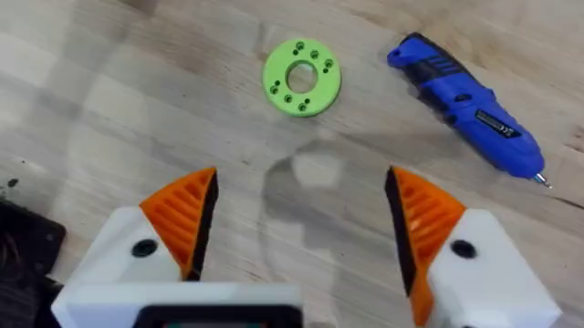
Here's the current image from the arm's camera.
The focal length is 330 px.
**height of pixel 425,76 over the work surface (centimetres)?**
Approx. 3.9 cm.

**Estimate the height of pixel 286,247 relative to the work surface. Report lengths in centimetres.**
Approx. 0.0 cm.

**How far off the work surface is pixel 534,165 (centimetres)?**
Approx. 4.1 cm.

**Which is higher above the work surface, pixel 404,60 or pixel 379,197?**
Pixel 404,60.

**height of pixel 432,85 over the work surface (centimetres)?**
Approx. 3.9 cm.

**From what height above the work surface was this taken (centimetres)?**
Approx. 40.2 cm.

